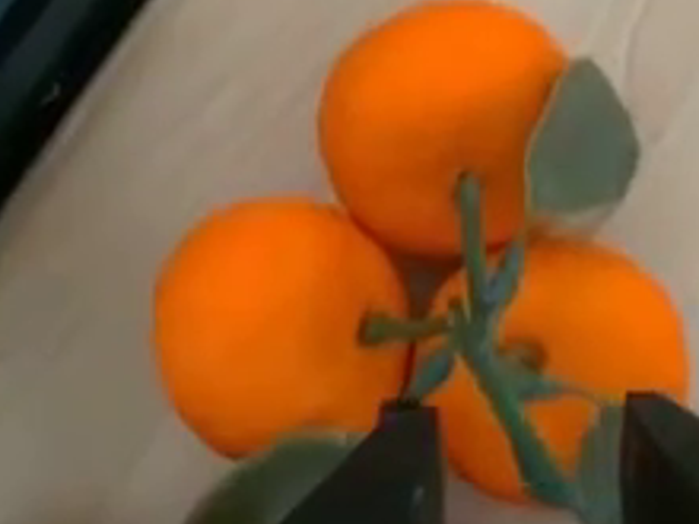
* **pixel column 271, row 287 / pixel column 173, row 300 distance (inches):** 0.6
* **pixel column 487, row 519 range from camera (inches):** 7.2
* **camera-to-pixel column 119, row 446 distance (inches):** 7.7
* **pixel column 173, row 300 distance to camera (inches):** 6.3
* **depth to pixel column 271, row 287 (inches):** 6.2
